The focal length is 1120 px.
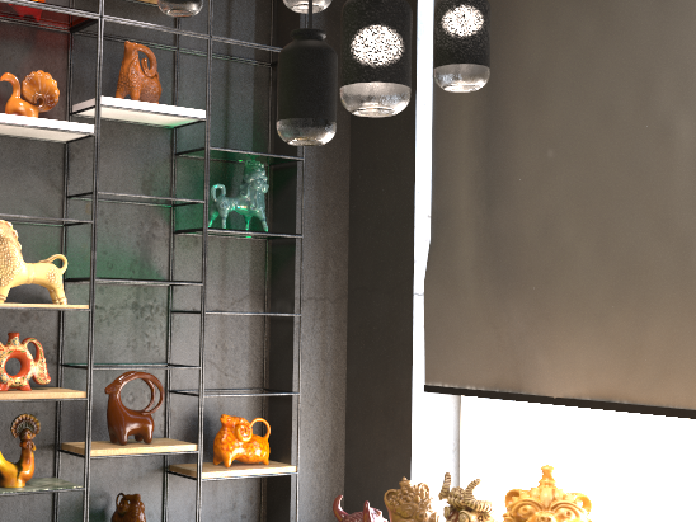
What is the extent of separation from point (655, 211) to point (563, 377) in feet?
2.25

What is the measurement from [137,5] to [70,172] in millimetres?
785

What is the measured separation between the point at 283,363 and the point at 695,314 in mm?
1877

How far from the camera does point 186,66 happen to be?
4.81m

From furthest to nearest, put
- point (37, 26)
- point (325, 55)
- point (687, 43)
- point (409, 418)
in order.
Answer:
point (409, 418) > point (37, 26) > point (687, 43) > point (325, 55)

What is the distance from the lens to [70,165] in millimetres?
4447

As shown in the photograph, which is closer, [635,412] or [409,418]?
[635,412]

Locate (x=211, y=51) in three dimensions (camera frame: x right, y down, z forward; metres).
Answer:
(-0.56, -0.86, 4.57)

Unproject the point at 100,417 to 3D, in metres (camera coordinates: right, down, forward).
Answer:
(-1.00, 0.64, 4.51)

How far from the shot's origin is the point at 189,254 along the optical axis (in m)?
4.79

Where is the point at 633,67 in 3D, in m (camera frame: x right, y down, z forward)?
(0.97, -0.66, 3.96)

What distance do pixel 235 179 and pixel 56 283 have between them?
109cm

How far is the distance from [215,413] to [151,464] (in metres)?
0.37

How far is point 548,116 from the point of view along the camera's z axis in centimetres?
422

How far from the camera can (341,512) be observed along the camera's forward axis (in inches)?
159

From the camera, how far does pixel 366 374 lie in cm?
497

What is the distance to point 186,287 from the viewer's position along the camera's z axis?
4.78 meters

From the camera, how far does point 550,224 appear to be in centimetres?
419

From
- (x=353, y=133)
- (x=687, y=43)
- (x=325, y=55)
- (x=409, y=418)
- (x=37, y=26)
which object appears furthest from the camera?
(x=353, y=133)

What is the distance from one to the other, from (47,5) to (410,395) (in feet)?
7.05

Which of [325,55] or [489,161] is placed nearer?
[325,55]

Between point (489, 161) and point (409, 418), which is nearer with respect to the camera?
point (489, 161)

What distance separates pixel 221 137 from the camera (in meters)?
4.91
